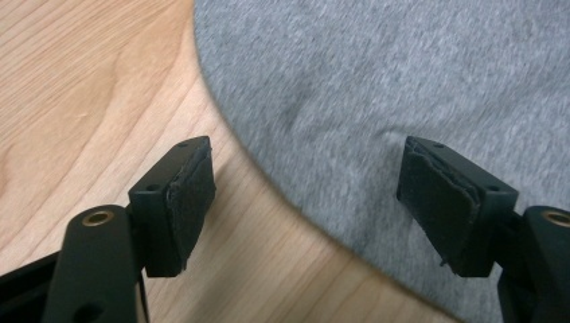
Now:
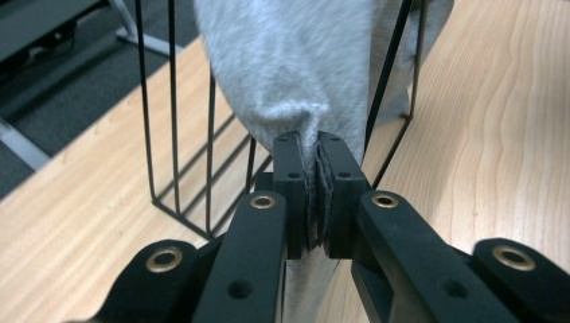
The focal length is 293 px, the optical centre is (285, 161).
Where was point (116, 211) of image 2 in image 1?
out of view
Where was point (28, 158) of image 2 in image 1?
out of view
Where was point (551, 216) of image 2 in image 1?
out of view
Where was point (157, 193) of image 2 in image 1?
out of view
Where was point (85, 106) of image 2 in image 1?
out of view
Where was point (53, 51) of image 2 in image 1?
out of view
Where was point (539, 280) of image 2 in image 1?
on the gripper
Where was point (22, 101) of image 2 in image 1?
out of view
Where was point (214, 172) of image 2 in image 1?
out of view
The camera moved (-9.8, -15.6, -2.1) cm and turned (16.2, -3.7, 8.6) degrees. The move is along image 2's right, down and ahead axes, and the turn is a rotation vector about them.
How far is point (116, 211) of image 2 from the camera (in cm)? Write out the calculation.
Match in image 1: out of view, so can't triangulate
Estimated depth: about 25.7 cm
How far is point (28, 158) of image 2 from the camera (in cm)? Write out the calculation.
Match in image 1: out of view, so can't triangulate
Estimated depth: about 112.2 cm
